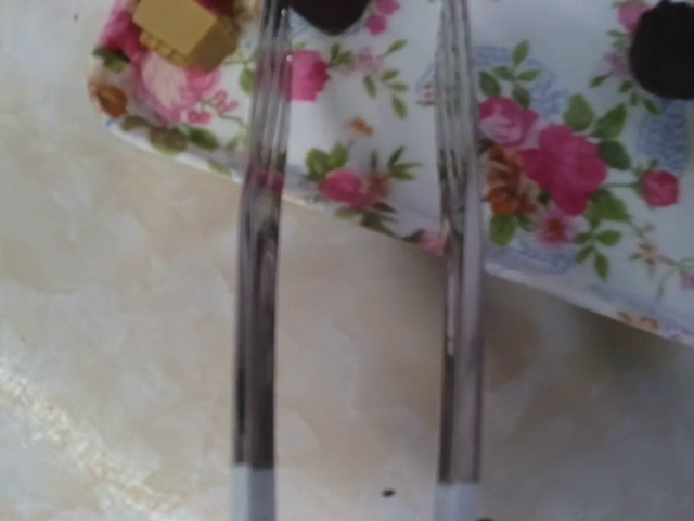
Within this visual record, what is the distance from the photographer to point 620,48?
153 millimetres

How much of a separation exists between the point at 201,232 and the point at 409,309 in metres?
0.062

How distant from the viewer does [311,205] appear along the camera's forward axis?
0.448 ft

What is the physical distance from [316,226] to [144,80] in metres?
0.067

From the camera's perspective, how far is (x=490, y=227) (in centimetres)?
15.0

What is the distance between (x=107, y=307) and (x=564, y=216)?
0.438 feet

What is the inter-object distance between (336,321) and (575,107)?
0.305ft

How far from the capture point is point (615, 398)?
15.0 cm

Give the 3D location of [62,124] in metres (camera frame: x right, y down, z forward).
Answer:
(-0.086, -0.042, 0.157)

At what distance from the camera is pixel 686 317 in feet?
0.481

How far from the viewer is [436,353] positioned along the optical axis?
0.151 meters

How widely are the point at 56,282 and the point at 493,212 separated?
0.129 metres

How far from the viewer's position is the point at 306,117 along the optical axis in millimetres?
153

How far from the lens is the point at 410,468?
149mm

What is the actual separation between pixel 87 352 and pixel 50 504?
0.050 m

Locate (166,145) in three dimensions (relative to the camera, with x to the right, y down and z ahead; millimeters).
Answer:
(-46, -30, 140)

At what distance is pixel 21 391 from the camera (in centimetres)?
15.1

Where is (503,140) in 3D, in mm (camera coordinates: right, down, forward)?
(46, -34, 152)
